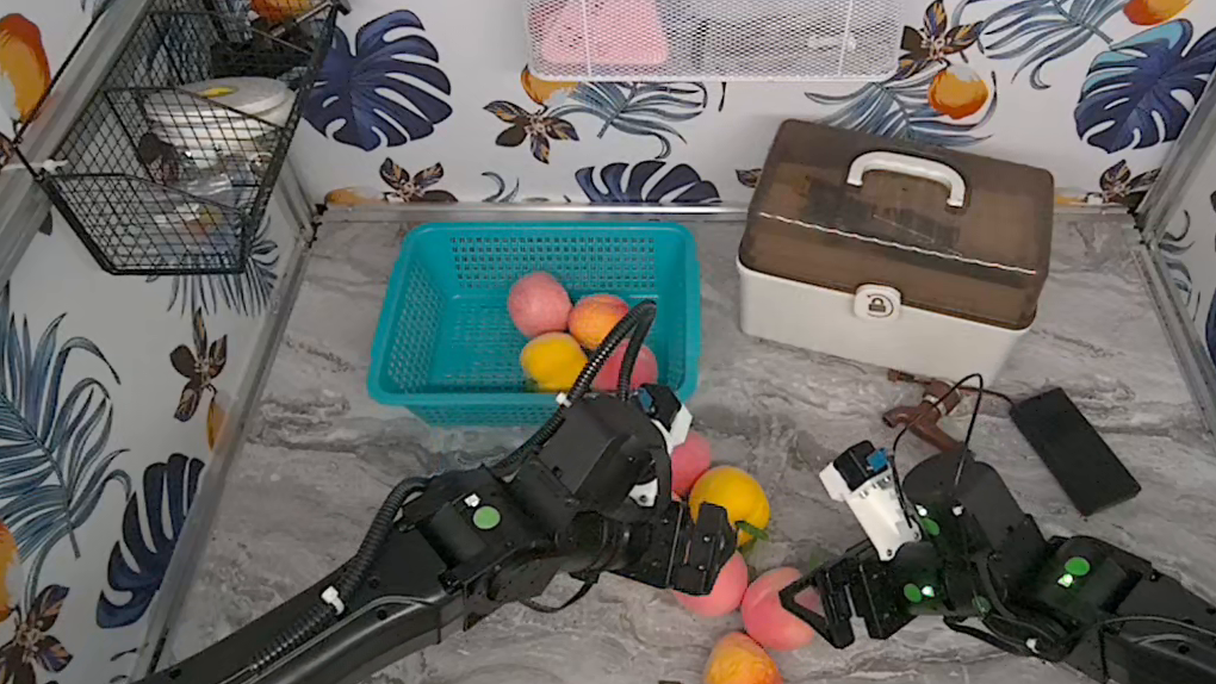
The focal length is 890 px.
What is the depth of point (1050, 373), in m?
1.079
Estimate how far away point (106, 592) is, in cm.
86.3
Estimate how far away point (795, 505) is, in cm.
96.4
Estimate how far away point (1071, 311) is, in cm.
114.2
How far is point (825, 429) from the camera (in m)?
1.030
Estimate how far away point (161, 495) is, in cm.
95.6
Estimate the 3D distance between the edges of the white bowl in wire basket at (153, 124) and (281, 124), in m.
0.117
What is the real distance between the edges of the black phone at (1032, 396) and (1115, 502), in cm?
14.0
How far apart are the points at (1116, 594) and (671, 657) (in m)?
0.440
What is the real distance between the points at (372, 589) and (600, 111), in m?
0.786
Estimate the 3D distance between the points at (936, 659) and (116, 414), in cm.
82.9
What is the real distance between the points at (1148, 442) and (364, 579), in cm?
88.1
